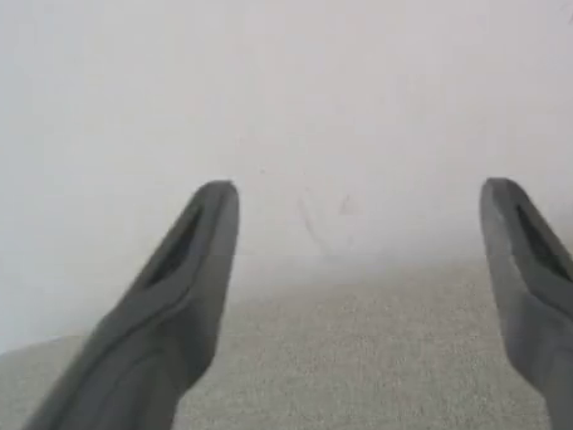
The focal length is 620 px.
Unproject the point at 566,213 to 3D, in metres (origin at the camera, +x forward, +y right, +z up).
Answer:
(0.531, 0.248, -0.002)

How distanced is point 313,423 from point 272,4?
27.5 centimetres

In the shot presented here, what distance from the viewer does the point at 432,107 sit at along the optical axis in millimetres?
479

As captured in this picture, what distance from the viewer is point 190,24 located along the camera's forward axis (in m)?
0.45

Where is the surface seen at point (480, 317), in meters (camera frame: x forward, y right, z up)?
(0.373, 0.116, -0.062)

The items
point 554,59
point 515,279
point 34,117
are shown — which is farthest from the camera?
point 34,117

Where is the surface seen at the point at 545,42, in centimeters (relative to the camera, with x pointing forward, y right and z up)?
(43.5, 19.5, 12.8)

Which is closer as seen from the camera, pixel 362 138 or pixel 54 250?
pixel 362 138

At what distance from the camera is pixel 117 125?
20.25 inches

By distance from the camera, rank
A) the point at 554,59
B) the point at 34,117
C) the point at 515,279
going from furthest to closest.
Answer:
the point at 34,117
the point at 554,59
the point at 515,279

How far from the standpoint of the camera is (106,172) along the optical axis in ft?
1.79

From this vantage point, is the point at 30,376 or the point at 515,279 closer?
the point at 515,279

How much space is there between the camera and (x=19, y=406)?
436 millimetres

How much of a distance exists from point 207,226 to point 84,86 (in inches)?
17.20

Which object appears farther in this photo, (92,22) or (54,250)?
(54,250)

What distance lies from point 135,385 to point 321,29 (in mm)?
405

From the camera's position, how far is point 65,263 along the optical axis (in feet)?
2.00

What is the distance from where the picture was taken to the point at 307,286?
0.60 metres

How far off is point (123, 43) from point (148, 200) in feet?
0.48

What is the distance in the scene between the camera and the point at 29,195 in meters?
0.57

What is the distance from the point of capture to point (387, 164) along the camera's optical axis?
1.696ft

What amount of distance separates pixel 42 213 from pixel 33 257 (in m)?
0.05

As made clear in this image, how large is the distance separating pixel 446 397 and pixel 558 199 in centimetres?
27.0
